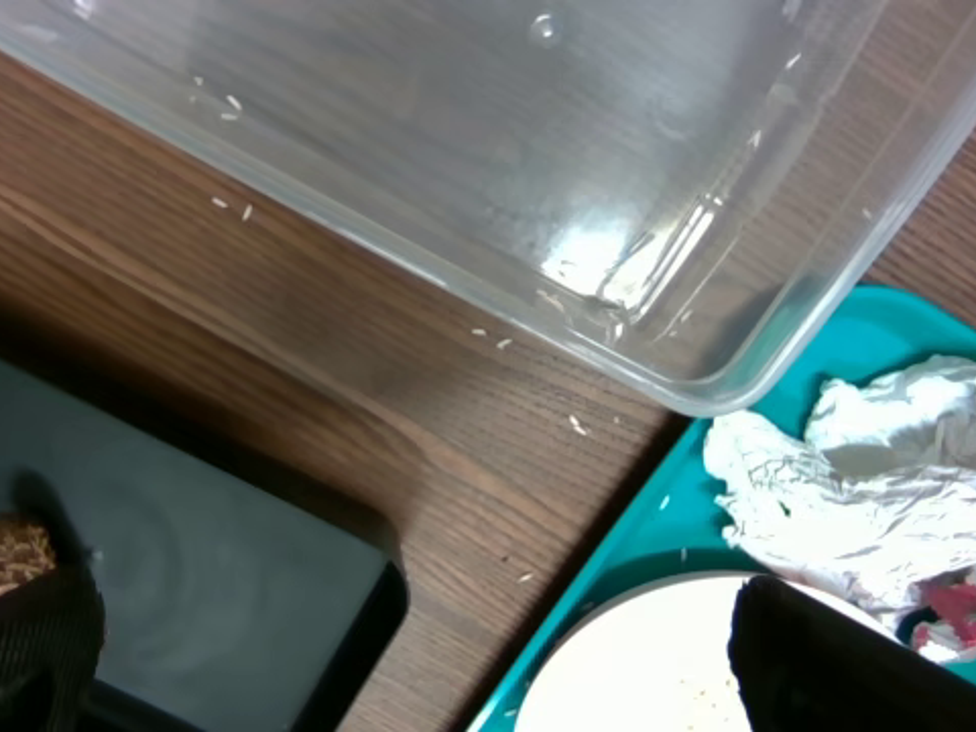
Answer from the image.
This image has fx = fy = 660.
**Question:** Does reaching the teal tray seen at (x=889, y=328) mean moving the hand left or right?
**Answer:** right

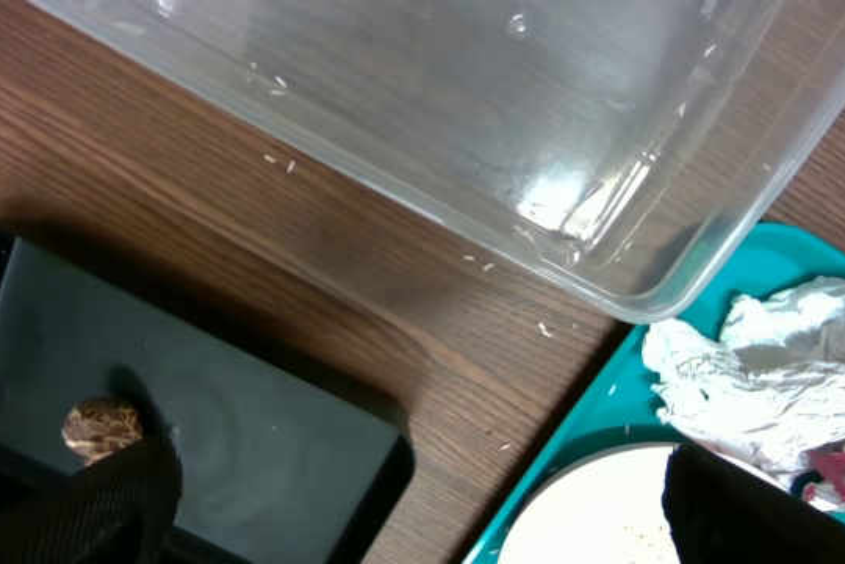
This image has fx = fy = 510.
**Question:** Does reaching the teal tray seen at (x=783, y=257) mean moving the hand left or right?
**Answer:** right

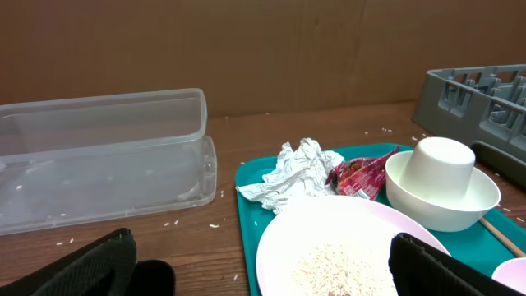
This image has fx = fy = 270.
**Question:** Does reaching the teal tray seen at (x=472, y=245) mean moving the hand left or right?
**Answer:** right

